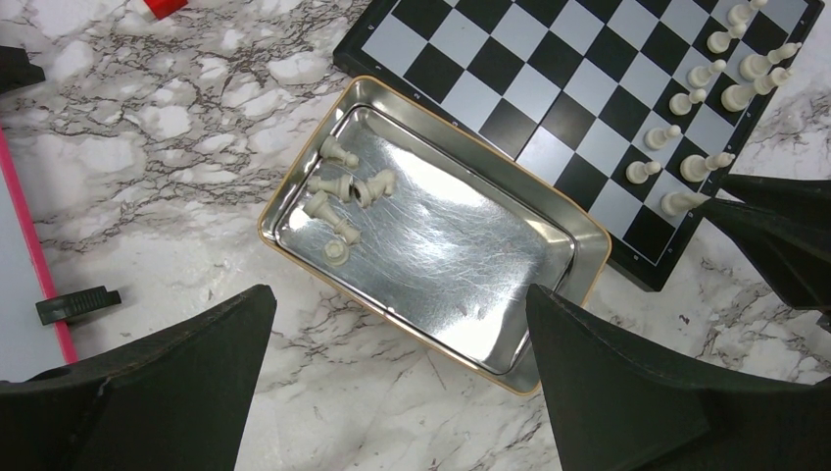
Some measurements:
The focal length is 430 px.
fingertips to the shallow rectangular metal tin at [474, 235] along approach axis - 11 cm.
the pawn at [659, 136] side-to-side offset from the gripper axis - Right: 18 cm.
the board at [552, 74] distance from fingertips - 23 cm.
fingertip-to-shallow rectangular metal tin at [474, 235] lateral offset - Right: 5 cm.
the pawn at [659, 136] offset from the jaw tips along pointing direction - 17 cm.
